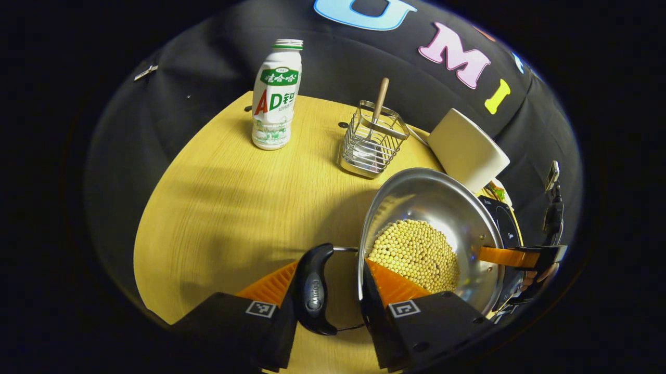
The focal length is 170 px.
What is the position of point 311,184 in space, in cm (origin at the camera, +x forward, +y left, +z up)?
(22.0, 2.8, 0.9)

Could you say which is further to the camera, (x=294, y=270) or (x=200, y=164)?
(x=200, y=164)

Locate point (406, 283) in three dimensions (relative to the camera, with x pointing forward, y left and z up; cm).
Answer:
(9.2, -5.2, -7.5)

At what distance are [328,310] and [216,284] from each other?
11.5 centimetres

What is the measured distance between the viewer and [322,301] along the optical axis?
3.24 inches

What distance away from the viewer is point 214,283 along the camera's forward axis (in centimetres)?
10.5

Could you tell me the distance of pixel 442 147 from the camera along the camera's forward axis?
384mm

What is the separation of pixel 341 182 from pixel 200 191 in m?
0.193

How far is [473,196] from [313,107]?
0.408 metres

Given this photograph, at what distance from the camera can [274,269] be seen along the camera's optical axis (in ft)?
0.456

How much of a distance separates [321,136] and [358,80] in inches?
14.39

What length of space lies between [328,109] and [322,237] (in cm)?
36.4

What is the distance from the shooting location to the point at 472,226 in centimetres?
20.6

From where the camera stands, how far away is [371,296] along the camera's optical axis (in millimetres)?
80

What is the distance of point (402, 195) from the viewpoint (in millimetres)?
207

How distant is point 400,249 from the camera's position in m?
0.190

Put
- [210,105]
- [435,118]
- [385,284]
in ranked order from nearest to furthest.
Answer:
[385,284], [210,105], [435,118]

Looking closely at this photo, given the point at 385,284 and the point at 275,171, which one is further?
the point at 275,171

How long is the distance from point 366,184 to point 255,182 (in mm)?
160

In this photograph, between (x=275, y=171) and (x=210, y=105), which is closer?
(x=275, y=171)

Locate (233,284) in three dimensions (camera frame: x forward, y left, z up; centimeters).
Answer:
(11.4, 9.4, -10.2)

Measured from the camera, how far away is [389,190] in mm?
180

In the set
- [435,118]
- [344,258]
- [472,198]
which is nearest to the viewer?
[344,258]
